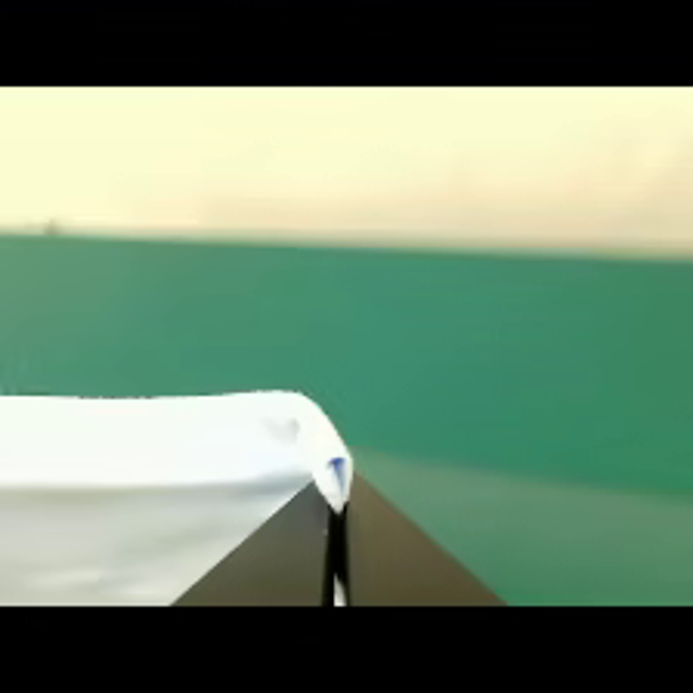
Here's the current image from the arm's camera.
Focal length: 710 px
What depth does the camera see the point at (x=419, y=570) at?
A) 23cm B) 11cm C) 16cm D) 32cm
Answer: B
is the point at (x=236, y=573) further away than 20cm from cam
A) No B) Yes
Answer: A
Could you estimate how far the point at (x=434, y=573) is from the camera?
A) 11cm B) 21cm
Answer: A
Work out how far the point at (x=431, y=549) is from the camera's viewpoint.
A) 6cm B) 12cm C) 1cm D) 3cm
Answer: B
Find the distance between the point at (x=382, y=533) and the point at (x=255, y=586).
A) 1cm B) 2cm C) 3cm
Answer: C
Do you think the point at (x=382, y=533) or the point at (x=255, y=586) is closer to the camera?
A) the point at (x=382, y=533) B) the point at (x=255, y=586)
Answer: B
Need depth of the point at (x=434, y=567) from the camera.
A) 21cm B) 12cm
Answer: B
